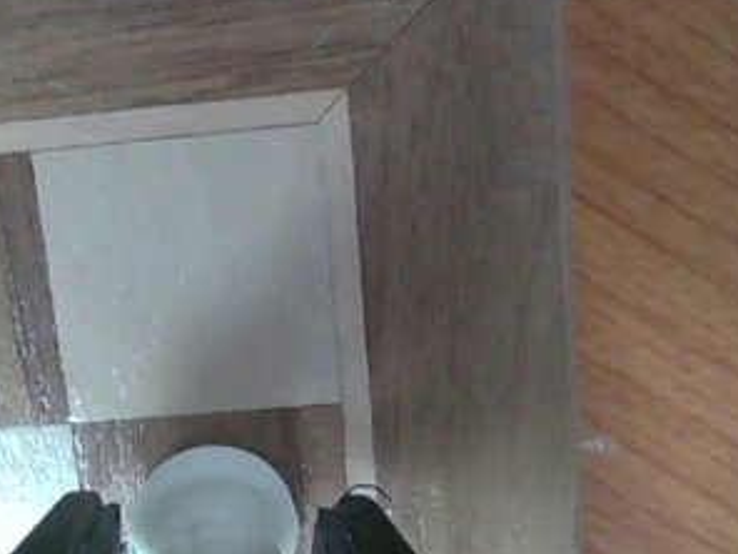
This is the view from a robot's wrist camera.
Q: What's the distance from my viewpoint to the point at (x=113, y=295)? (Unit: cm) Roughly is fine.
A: Roughly 10 cm.
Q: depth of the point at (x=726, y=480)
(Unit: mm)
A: It's about 143 mm away.
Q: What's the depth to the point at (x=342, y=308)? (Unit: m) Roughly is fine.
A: About 0.10 m.
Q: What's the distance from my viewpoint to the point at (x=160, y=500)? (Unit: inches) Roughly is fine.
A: That's 4 in.
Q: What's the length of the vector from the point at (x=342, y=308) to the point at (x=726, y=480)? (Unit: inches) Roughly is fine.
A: Straight line: 3 in.
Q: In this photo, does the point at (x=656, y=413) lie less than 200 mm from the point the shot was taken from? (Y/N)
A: Y
